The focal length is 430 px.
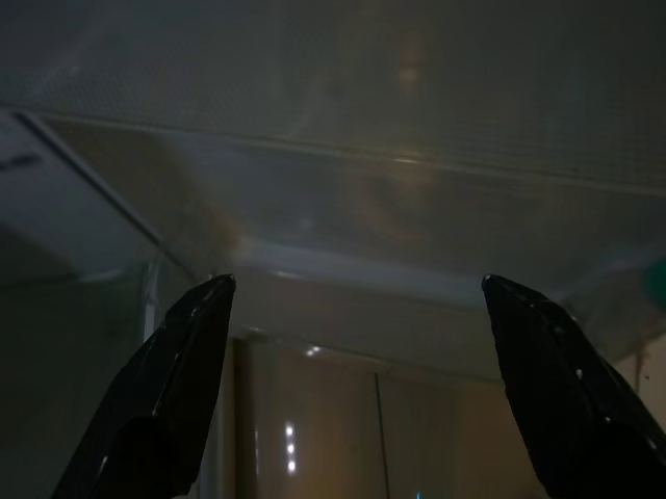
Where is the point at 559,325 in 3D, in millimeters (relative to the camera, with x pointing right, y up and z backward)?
(44, -15, -83)

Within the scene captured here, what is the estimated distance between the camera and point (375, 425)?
2.466 ft

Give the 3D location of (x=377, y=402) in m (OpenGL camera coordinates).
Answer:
(0.073, -0.278, -0.763)

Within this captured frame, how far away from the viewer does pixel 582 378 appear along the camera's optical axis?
0.236 feet

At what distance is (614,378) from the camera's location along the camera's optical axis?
72mm

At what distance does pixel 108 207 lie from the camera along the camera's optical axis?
0.381 metres

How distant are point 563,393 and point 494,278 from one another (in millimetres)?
38

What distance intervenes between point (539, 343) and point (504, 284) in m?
0.022

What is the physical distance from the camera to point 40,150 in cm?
30.1

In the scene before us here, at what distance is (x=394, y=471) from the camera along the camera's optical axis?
0.724 metres

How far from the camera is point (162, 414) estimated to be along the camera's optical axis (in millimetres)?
67

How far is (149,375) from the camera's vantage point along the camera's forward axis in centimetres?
7.3

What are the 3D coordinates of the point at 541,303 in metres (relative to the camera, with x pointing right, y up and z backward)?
(0.044, -0.012, -0.090)

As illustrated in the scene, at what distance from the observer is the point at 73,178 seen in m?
0.339
